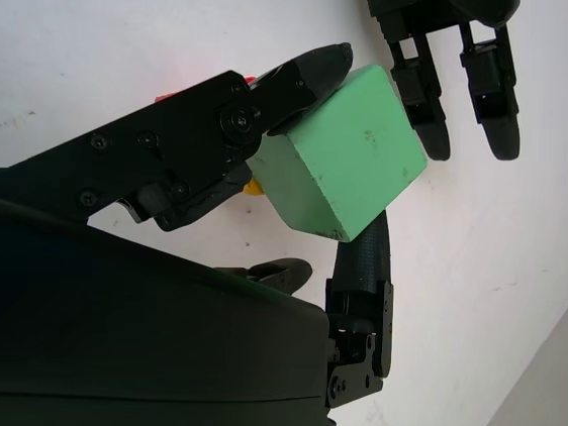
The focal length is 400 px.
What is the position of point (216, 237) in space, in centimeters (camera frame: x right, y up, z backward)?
(-4.8, -1.7, -28.4)

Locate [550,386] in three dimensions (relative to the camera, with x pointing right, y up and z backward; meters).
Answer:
(0.444, -0.289, -0.646)

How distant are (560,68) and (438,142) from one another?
331 mm

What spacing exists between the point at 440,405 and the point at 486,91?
40.2 cm

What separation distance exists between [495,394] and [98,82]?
2.131 ft

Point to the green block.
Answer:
[342, 153]

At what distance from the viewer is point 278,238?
1.029 ft

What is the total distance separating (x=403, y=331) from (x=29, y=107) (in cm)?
38.7

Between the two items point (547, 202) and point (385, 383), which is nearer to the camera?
point (385, 383)

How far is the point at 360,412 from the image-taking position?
1.355ft

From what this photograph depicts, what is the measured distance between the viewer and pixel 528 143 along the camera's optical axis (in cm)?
50.3

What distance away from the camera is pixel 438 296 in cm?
45.1

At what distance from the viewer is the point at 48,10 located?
0.676ft

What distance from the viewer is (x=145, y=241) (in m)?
0.257

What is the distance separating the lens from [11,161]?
0.687ft

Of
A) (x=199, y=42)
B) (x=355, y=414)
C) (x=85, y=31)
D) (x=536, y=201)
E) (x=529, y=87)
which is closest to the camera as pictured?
(x=85, y=31)

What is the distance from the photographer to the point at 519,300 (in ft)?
1.868

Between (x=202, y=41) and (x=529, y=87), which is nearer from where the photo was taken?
(x=202, y=41)
